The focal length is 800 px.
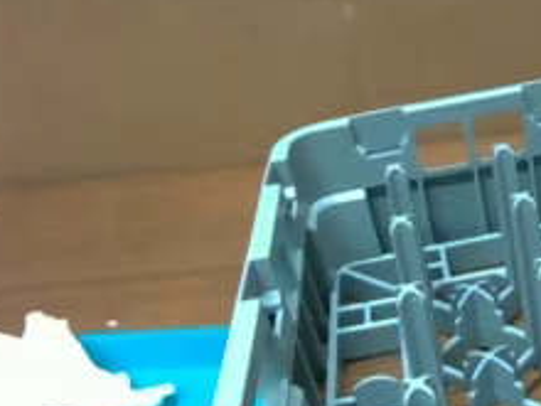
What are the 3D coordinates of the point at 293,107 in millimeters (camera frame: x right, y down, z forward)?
(21, -76, 642)

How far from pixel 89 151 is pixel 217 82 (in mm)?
136

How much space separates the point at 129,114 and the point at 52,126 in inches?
2.73

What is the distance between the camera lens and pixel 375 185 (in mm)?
443

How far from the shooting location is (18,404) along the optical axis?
411 millimetres

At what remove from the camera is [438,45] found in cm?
58.1

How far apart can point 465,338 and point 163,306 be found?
20.6 cm

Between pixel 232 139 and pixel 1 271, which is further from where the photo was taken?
pixel 232 139

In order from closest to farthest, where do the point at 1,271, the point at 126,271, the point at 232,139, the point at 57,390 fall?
the point at 57,390, the point at 126,271, the point at 1,271, the point at 232,139

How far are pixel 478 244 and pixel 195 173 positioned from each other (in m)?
0.31

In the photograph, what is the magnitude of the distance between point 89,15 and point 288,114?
0.17m

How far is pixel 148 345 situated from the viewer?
0.45 m

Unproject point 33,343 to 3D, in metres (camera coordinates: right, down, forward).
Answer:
(-0.115, 0.070, 0.449)

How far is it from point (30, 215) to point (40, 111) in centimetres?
8.6

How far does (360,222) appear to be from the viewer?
0.45 metres

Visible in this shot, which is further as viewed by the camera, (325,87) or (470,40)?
(325,87)

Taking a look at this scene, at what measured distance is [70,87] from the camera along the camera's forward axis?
693mm

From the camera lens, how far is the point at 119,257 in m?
0.59

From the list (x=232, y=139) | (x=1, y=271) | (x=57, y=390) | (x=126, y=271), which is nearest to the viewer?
(x=57, y=390)

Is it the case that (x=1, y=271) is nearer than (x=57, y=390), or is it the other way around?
(x=57, y=390)

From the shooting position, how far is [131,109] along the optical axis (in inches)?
27.05

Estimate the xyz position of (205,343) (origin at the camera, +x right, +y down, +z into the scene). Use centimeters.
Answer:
(-3.1, 7.3, 44.1)

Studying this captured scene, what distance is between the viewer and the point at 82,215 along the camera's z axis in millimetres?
672
